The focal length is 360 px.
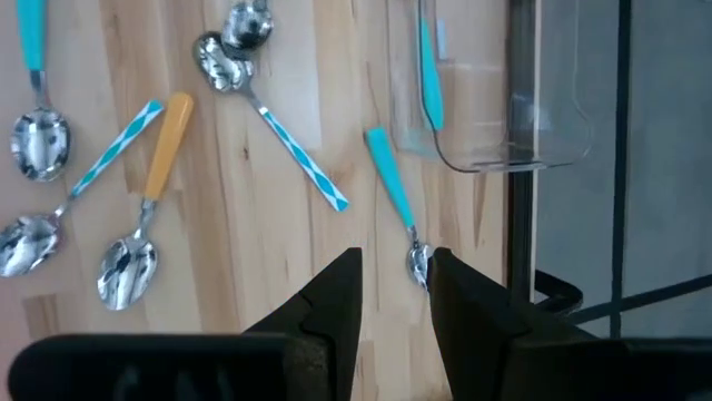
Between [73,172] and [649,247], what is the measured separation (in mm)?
2285

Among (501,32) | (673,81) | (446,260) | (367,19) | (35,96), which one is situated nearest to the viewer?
(446,260)

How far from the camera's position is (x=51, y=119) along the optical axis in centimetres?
27.9

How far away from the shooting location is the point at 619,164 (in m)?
1.67

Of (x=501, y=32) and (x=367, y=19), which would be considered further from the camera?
(x=501, y=32)

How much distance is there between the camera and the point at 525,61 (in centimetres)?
40.8

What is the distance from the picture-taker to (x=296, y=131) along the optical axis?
0.35 metres

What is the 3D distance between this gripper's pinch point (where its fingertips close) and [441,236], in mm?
318

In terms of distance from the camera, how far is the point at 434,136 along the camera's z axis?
0.39 meters

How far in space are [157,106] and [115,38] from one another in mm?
62

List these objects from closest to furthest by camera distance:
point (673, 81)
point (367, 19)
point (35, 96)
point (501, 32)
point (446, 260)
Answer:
point (446, 260) < point (35, 96) < point (367, 19) < point (501, 32) < point (673, 81)

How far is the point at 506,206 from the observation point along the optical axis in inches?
17.30

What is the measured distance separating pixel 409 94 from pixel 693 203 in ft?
7.43

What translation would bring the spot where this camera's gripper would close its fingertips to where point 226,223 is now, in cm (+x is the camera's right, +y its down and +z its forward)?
(-13.7, 0.0, 23.1)

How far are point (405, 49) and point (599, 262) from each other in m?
1.77

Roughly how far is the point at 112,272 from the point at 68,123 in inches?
5.01

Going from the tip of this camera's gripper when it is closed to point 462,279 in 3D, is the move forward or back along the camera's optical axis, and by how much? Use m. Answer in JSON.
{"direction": "back", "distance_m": 0.027}

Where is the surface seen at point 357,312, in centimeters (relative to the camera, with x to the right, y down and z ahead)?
(-0.1, 2.8, 9.2)

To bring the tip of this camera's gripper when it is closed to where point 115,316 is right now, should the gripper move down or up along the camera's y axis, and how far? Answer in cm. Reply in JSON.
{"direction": "down", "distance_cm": 8.3}

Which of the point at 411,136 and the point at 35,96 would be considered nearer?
the point at 35,96

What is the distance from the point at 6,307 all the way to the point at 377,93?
37.5 cm

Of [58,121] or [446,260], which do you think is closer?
[446,260]

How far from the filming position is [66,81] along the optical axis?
287 millimetres

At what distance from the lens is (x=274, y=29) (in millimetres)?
331

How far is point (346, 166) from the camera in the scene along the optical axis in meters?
0.37

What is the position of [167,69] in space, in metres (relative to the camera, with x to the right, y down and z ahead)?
(-0.166, -0.115, 0.308)

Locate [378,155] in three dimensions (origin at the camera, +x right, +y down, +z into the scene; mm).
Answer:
(19, -49, 369)
